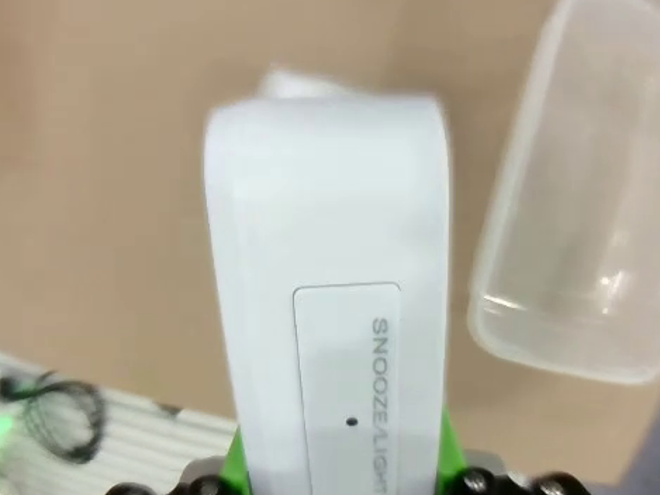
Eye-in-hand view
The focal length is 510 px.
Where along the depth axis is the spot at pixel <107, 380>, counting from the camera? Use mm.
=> Looks like 534 mm.
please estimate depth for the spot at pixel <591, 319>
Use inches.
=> 19.5 in or so.
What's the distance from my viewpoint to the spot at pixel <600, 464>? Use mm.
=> 537 mm from the camera.
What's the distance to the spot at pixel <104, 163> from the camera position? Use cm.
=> Close to 48.4 cm.
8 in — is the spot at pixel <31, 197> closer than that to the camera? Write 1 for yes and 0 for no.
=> 0
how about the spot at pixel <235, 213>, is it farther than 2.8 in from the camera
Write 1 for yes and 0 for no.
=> 1
